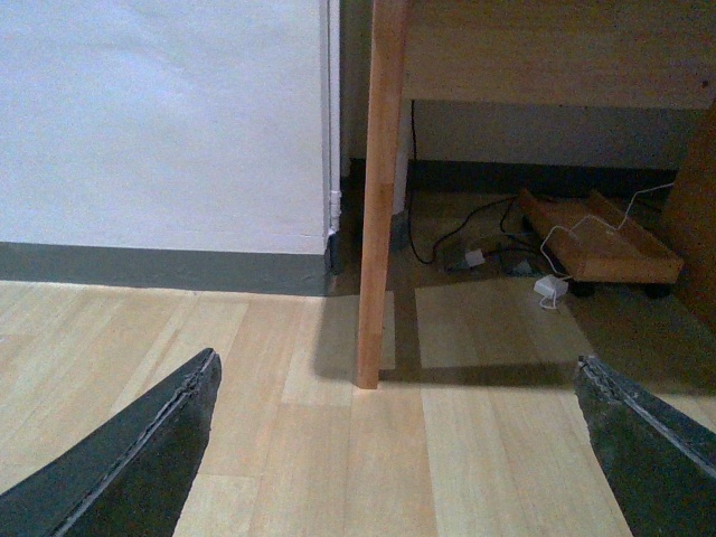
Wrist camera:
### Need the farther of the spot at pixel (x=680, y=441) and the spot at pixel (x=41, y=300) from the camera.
the spot at pixel (x=41, y=300)

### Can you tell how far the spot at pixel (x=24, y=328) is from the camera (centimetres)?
92.3 centimeters

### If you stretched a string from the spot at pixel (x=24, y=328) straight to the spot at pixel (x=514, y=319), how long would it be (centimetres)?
104.7 centimeters

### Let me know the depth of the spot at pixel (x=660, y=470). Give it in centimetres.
7.6 centimeters

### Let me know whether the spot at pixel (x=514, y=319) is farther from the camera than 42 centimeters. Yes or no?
yes

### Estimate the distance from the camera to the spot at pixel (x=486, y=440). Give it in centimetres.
71.0 centimeters

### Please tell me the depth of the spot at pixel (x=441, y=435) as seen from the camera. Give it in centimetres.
71.5 centimeters

